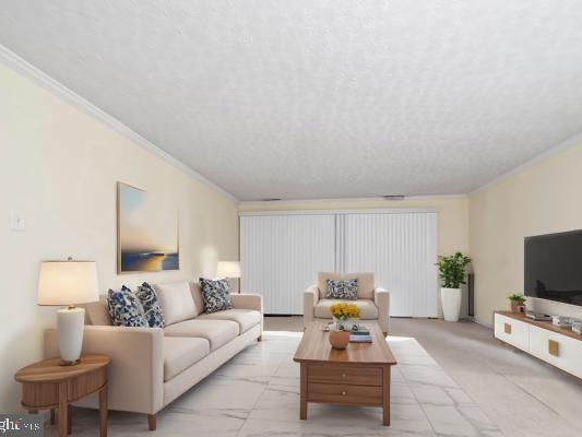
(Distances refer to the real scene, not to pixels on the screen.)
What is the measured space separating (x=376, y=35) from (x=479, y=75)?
960mm

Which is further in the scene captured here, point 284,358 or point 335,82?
point 284,358

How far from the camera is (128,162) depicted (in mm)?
4148

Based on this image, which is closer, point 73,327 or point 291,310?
point 73,327

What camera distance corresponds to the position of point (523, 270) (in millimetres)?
5181

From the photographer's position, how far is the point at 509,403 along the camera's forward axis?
3169 mm

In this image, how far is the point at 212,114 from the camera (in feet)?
11.7

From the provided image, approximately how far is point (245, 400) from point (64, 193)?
7.38ft

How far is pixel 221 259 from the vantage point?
23.6 feet

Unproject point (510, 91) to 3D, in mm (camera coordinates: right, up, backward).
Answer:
(1700, 985, -2999)

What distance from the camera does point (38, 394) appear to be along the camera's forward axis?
2375mm

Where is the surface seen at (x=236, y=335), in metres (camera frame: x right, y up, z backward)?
(-0.61, -1.31, -4.39)

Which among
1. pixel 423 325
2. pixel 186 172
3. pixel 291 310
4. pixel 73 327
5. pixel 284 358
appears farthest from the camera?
pixel 291 310

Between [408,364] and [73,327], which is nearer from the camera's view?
[73,327]

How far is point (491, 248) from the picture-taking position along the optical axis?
639cm

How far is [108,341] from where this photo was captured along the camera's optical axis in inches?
112

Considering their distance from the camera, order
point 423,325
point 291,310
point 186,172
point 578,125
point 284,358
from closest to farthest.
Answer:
point 578,125, point 284,358, point 186,172, point 423,325, point 291,310

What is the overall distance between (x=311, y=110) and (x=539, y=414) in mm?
3039

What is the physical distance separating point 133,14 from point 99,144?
183 centimetres

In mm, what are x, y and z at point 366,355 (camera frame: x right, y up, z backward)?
(598, -1086, -3098)

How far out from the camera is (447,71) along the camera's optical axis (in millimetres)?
2701

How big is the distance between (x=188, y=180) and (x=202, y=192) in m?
0.59

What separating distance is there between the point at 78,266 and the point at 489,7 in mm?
2902
